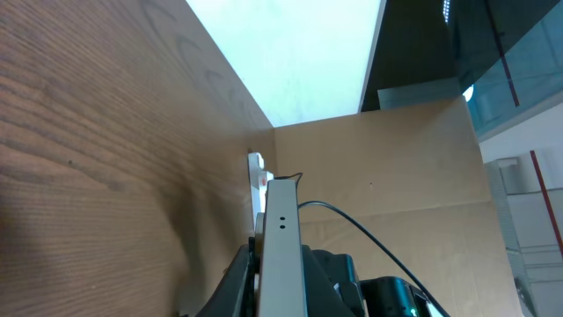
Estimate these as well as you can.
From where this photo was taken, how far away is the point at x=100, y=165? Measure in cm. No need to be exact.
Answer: It's 27 centimeters away.
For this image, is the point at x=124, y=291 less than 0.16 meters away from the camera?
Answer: Nope.
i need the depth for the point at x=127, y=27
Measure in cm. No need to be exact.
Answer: About 34 centimeters.
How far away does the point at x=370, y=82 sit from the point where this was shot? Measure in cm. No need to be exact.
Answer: Around 100 centimeters.
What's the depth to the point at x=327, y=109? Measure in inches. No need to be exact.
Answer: The depth is 43 inches.
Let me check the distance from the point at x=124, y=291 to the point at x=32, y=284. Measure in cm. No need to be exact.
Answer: The distance is about 9 centimeters.
